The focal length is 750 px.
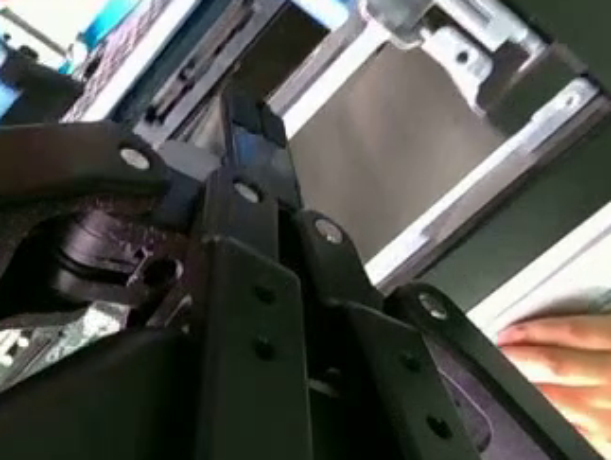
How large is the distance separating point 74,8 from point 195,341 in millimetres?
264

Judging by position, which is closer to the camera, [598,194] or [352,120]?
[598,194]

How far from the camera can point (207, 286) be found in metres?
0.091

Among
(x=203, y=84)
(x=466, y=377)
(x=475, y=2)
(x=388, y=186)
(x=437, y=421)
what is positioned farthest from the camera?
(x=388, y=186)

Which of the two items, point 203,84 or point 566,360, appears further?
point 566,360

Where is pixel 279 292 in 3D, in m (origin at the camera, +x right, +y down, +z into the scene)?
(-0.004, 0.008, 0.096)

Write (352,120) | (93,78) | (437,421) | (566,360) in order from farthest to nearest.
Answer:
(566,360) > (352,120) > (93,78) > (437,421)

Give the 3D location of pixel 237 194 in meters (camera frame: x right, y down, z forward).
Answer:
(-0.011, -0.006, 0.124)

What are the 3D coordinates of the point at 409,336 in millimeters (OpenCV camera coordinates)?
(14, 14, 105)

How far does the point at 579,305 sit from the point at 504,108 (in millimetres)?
301

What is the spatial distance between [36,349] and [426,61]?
0.260 m

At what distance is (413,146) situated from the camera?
258 millimetres

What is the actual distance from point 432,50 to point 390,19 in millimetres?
12

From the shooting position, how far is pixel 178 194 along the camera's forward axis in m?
0.121

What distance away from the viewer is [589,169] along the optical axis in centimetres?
18.2

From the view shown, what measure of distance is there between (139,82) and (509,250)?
0.101 meters

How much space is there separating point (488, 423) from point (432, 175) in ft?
0.435

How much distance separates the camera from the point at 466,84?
0.185 metres

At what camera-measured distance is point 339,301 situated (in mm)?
112

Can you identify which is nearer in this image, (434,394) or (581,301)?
(434,394)

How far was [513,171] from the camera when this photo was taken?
18.6cm

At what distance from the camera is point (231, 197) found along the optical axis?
0.122 metres

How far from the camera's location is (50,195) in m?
0.095
